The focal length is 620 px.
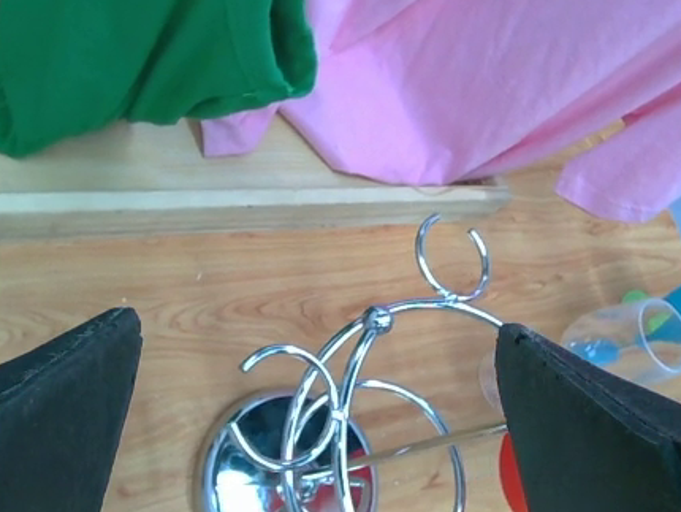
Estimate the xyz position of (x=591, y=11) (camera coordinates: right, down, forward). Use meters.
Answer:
(0.193, -0.188, 0.481)

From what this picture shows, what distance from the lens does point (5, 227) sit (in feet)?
1.389

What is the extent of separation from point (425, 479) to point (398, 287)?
6.86 inches

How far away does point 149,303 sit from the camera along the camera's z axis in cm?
47.9

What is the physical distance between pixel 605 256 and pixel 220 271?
490 millimetres

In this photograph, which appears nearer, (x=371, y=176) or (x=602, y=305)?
(x=371, y=176)

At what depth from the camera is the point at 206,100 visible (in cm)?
38.3

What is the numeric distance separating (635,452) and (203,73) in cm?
31.8

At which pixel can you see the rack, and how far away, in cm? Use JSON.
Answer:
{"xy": [260, 492], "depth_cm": 44.6}

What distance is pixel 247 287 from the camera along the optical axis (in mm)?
523

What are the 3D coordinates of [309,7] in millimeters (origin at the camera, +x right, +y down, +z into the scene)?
(-29, -227, 561)

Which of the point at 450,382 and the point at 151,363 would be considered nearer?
the point at 151,363

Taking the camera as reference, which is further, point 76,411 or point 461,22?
point 461,22

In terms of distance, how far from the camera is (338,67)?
61.9 centimetres

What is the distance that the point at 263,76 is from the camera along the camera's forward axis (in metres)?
0.325

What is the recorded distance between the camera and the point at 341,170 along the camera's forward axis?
0.600 m

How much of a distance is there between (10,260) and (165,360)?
13.5 centimetres

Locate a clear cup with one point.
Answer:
(623, 338)

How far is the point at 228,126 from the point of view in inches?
21.31
